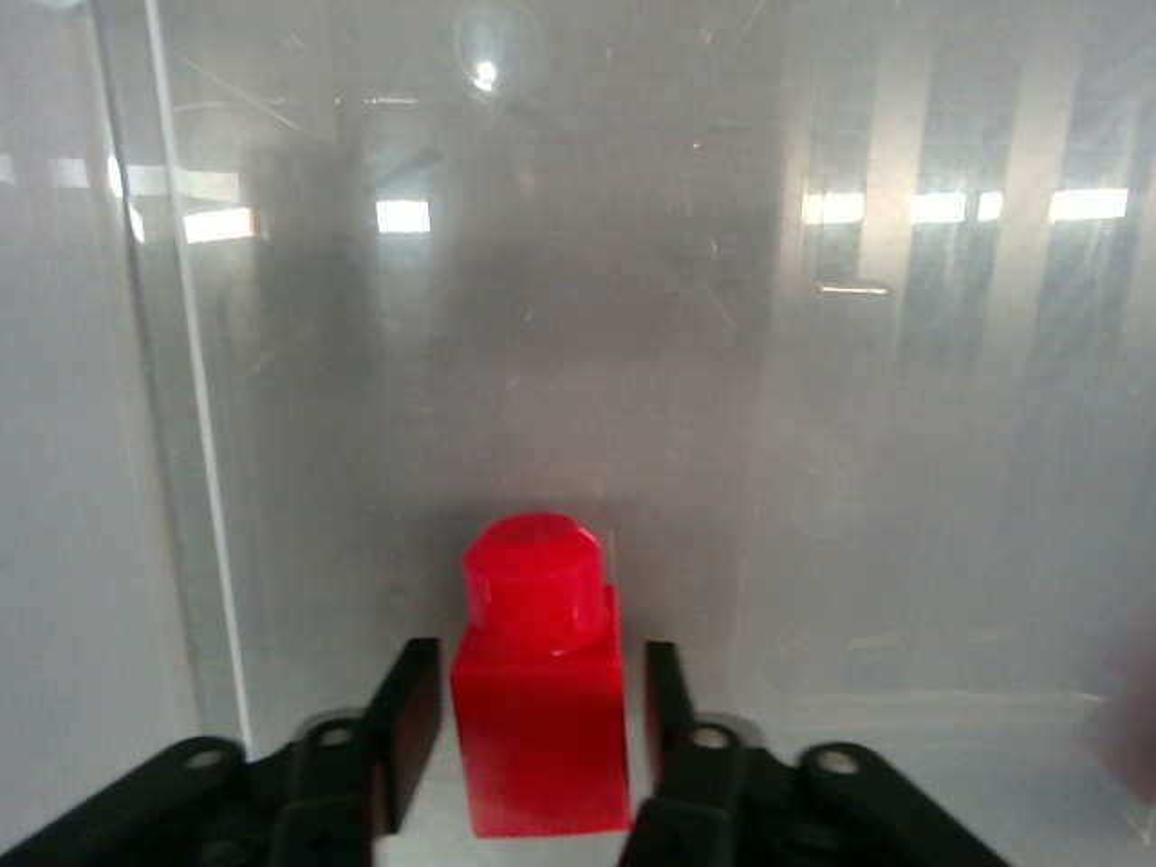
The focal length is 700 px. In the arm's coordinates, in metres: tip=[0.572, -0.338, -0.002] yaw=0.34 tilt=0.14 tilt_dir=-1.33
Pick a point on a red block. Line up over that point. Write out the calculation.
Red block: pixel (539, 732)
Going straight down, the gripper lands at: (539, 705)
Gap right in the picture ≈ 0.003 m
Gap up in the picture ≈ 0.018 m (measured in the arm's xy plane; from this camera angle, the point appears below the landing spot)
Picture right, in the arm's axes = (cos(yaw), sin(yaw)) = (cos(0.34), sin(0.34)) = (0.943, 0.333)
Picture up, in the arm's axes = (-sin(yaw), cos(yaw)) = (-0.333, 0.943)
Move = gap right * picture right + gap up * picture up = 0.003 * (0.943, 0.333) + 0.018 * (-0.333, 0.943) = (-0.003, 0.018) m
Target = tip + move = (0.572, -0.338) + (-0.003, 0.018) = (0.569, -0.320) m
Distance to move = sqrt((-0.003)^2 + 0.018^2) = 0.018 m
Lined up to begin with (within 0.02 m)? 0.018 < 0.02, so yes
